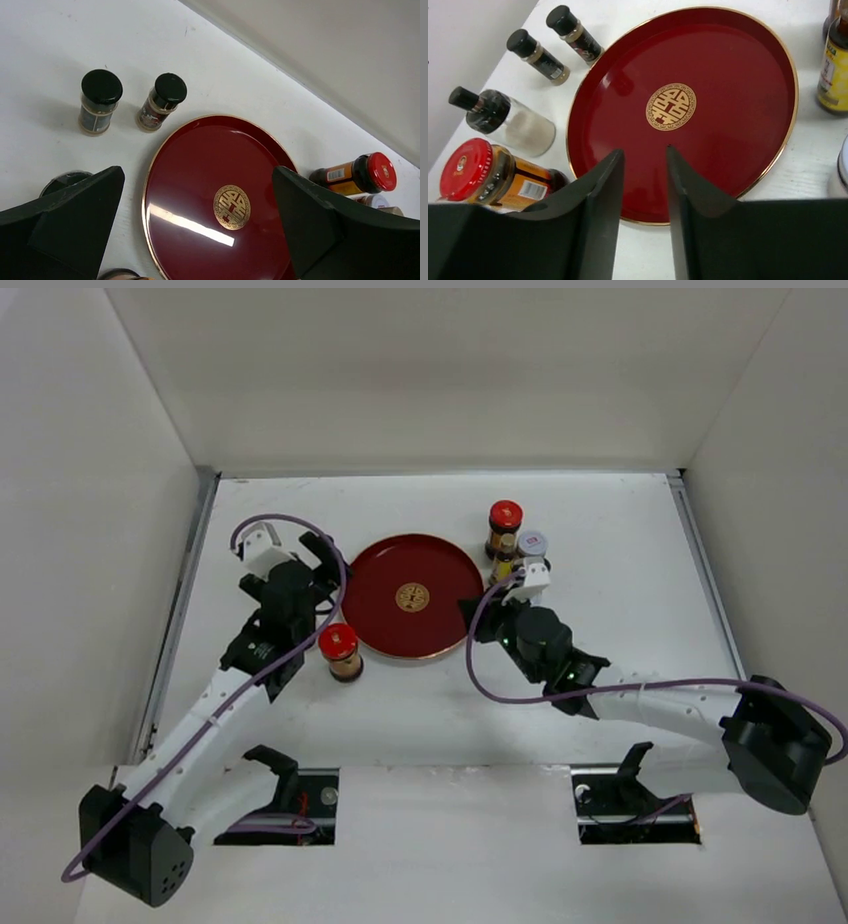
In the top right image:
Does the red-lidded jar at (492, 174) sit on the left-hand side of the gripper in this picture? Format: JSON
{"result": true}
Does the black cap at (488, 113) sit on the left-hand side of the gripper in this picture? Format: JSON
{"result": true}
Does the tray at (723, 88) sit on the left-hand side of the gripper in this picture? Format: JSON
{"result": false}
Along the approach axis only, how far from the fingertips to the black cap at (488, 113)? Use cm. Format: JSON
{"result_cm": 15.0}
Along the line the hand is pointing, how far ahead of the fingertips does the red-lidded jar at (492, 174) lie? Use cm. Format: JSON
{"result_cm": 5.1}
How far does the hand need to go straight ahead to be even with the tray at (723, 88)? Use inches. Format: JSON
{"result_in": 6.6}
